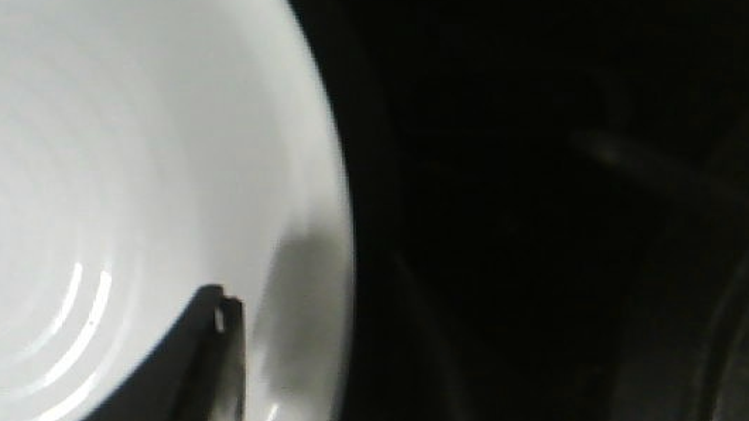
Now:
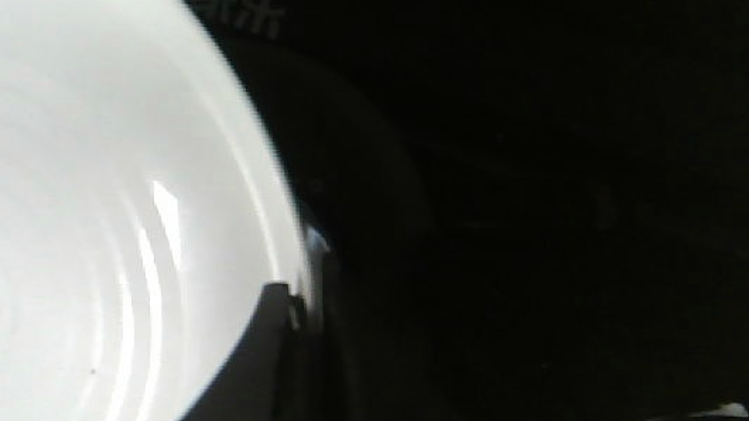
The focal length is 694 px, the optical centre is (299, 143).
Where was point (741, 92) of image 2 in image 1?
out of view
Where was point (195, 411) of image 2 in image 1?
on the gripper
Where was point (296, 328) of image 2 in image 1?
on the gripper
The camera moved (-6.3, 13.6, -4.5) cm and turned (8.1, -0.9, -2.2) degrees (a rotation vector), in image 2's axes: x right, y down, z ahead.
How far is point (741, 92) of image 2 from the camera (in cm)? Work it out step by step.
Match in image 1: out of view, so can't triangulate
Estimated depth: about 16.0 cm
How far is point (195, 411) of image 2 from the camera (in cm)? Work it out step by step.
Match in image 1: it moves with the camera, so can't triangulate
Estimated depth: about 7.0 cm
